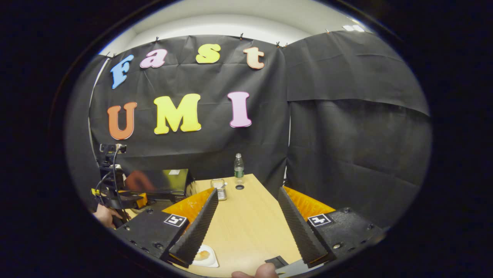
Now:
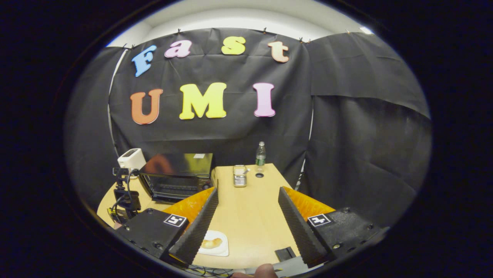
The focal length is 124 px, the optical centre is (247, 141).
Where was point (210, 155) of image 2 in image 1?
[185, 171]
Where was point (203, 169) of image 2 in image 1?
[178, 186]
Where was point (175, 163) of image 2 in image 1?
[153, 180]
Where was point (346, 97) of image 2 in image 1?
[323, 100]
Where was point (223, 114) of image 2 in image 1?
[198, 127]
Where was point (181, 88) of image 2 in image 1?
[155, 100]
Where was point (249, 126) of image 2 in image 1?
[225, 137]
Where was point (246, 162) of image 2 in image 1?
[224, 175]
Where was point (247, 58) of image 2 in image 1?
[222, 67]
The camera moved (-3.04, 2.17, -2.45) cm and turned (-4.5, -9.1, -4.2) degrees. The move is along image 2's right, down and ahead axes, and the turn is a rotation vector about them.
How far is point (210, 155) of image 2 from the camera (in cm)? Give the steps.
Same point in image 1: (185, 171)
Lens distortion: too large to triangulate
Depth by eye ≈ 59.8 cm
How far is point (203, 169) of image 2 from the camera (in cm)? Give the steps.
Same point in image 1: (178, 186)
Lens distortion: too large to triangulate
Depth by eye ≈ 45.3 cm
